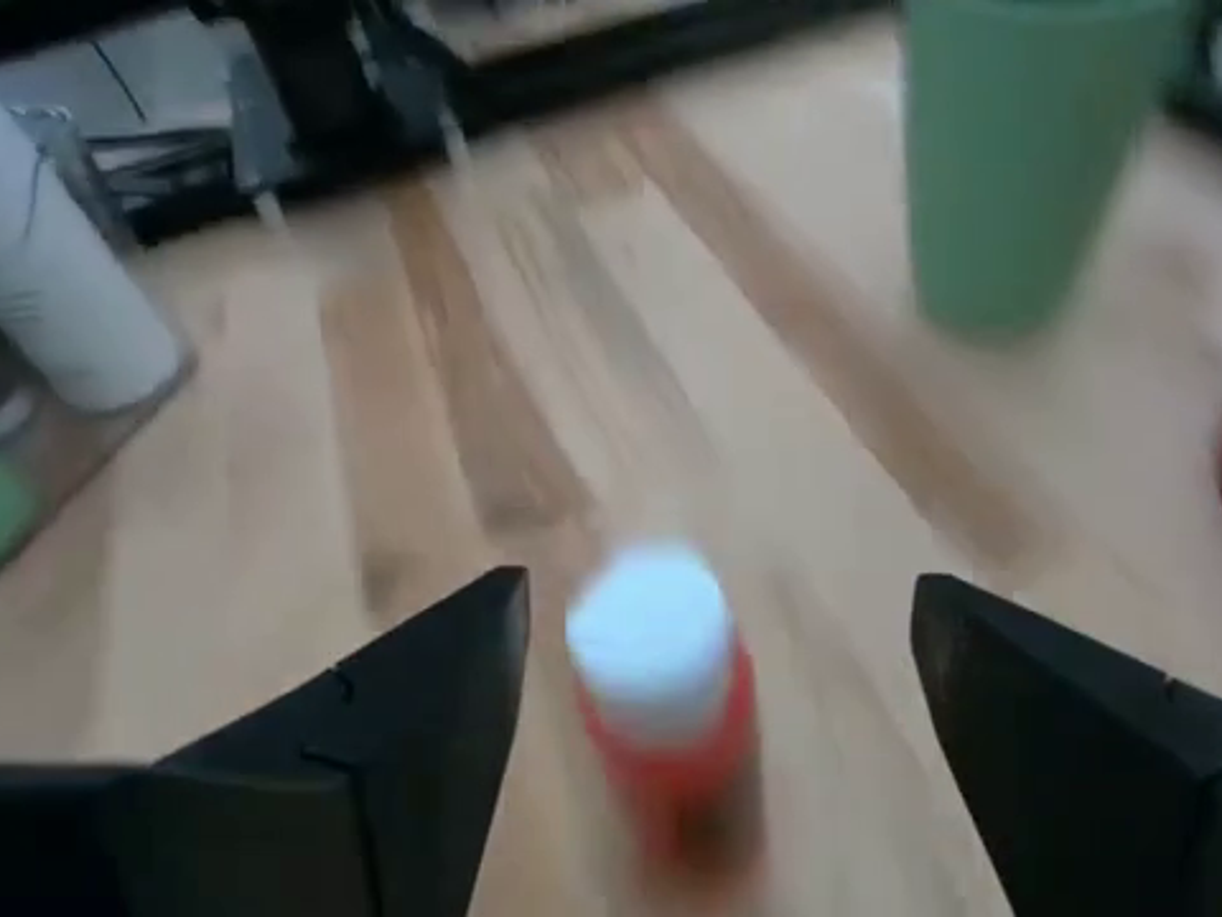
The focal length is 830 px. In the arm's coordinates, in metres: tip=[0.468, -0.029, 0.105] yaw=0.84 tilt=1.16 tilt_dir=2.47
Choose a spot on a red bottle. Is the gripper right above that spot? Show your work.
Red bottle: at (665, 689)
Where the gripper would land: (768, 913)
Gap right in the image ≈ -0.011 m
Gap up in the image ≈ 0.002 m
Image right, in the arm's axes = (cos(yaw), sin(yaw)) = (cos(0.84), sin(0.84)) = (0.667, 0.745)
Image up, in the arm's axes = (-sin(yaw), cos(yaw)) = (-0.745, 0.667)
Move = gap right × image right + gap up × image up = -0.011 × (0.667, 0.745) + 0.002 × (-0.745, 0.667) = (-0.009, -0.007) m
Goal = tip + move = (0.468, -0.029) + (-0.009, -0.007) = (0.459, -0.036) m
Length of the move = √((-0.009)² + (-0.007)²) = 0.011 m
Lined up (within 0.02 m)? 0.011 < 0.02, so yes
